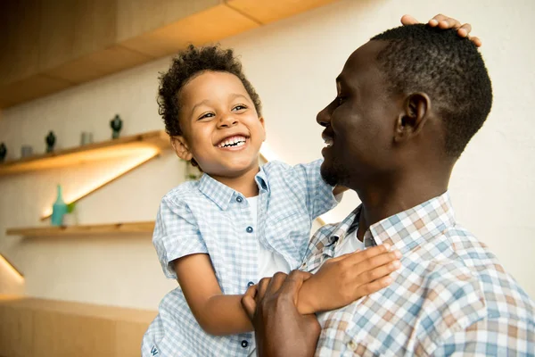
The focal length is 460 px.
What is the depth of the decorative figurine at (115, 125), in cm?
372.7
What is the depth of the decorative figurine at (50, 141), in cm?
429.7
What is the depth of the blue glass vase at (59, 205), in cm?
415.6
